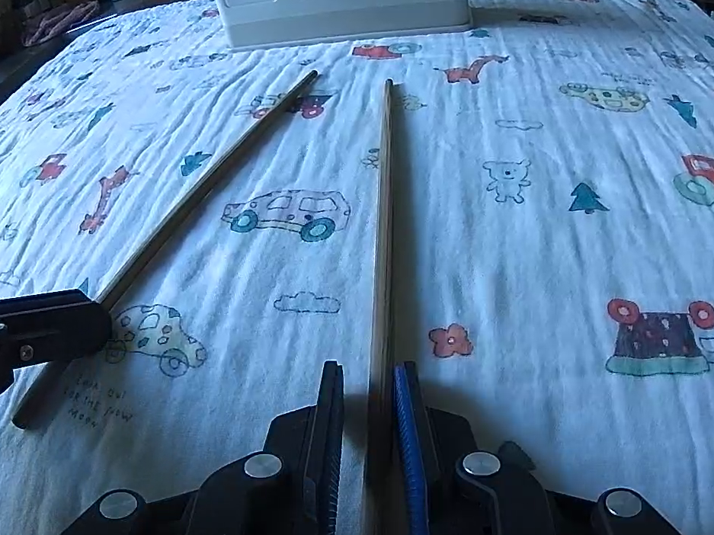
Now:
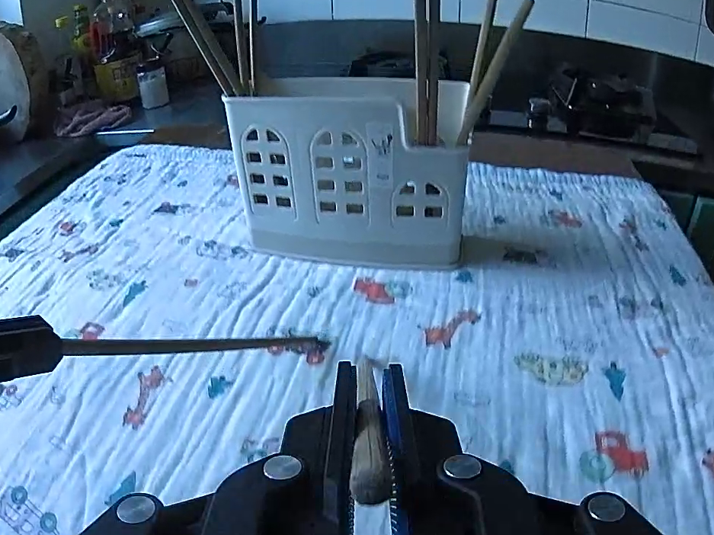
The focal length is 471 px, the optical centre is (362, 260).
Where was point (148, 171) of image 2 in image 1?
[118, 33]
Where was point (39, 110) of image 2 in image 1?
[4, 31]
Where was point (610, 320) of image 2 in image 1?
[656, 66]
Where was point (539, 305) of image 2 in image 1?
[573, 51]
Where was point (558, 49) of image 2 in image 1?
out of view
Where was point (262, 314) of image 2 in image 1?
[245, 90]
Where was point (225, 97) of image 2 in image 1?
out of view
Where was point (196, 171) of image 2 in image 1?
[169, 17]
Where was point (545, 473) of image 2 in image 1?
[636, 194]
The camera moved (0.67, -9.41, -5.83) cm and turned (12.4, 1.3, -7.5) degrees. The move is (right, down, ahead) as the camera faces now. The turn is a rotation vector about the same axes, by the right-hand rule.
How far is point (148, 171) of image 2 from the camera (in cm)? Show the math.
Match in image 1: (118, 33)
Lens distortion: too large to triangulate
Depth ~ 59.7 cm
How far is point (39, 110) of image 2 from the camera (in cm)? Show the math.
Match in image 1: (4, 31)
Lens distortion: too large to triangulate
Depth ~ 81.2 cm
